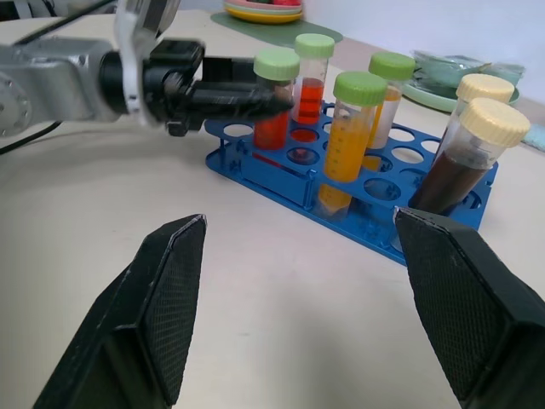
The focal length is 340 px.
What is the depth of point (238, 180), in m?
0.318
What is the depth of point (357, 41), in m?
0.736
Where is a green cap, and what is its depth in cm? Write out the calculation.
Location: (356, 89)
Edges: (335, 83), (385, 94)
Apparent span = sqrt((385 - 335)^2 + (94 - 83)^2) = 51 px
Real span: about 3.3 cm
Depth = focal length * real span / apparent span = 340 * 3.3 / 51 = 22.0 cm
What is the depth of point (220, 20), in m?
0.798
